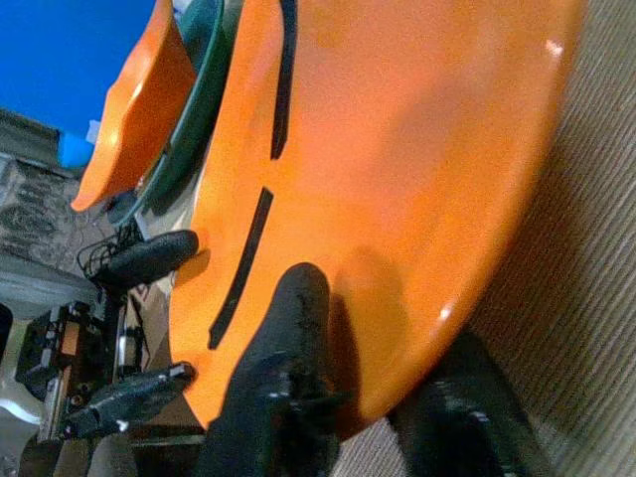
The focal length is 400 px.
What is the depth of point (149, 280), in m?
0.252
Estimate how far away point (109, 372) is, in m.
0.231
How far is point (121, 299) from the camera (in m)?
0.253
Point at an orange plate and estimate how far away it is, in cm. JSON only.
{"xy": [146, 98], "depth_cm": 28.2}
